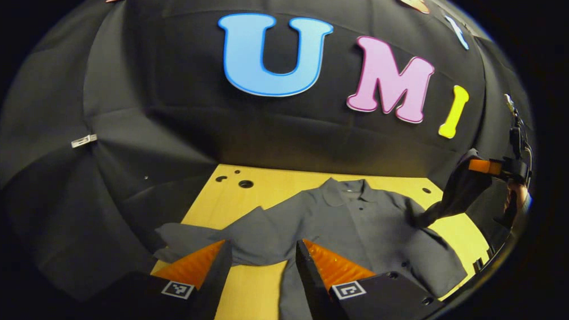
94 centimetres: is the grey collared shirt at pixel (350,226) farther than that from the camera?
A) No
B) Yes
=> A
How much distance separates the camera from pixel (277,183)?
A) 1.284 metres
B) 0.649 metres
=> B
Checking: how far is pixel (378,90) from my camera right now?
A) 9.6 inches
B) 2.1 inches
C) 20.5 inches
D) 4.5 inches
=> C
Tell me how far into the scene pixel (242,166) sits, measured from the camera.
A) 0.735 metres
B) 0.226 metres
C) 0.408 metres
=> A
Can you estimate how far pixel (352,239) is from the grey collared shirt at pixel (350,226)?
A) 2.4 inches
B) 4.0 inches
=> A
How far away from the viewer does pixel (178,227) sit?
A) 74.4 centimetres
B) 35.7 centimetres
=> B
